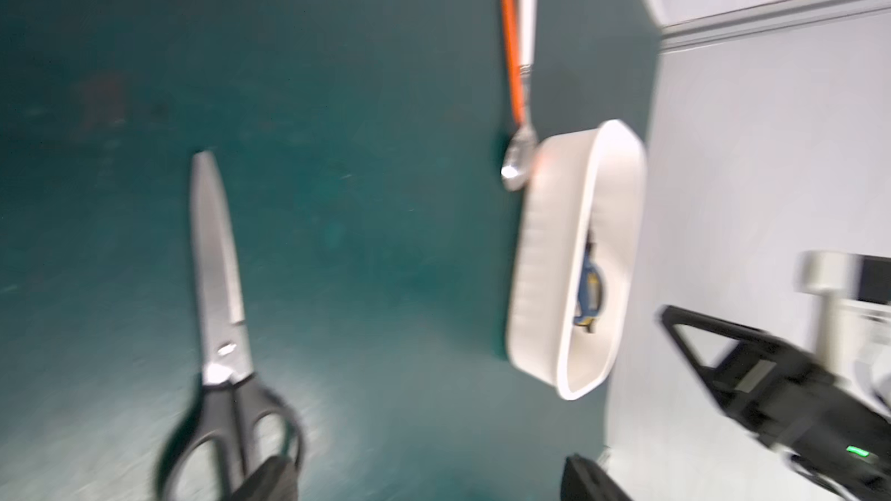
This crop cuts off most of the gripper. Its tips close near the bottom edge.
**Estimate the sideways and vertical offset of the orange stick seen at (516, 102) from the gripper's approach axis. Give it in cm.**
right by 7.2 cm, then up by 6.2 cm

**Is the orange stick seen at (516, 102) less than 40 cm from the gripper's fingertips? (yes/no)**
yes

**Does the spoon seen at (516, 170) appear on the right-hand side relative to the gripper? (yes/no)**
yes

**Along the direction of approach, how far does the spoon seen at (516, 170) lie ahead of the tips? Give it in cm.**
26.8 cm

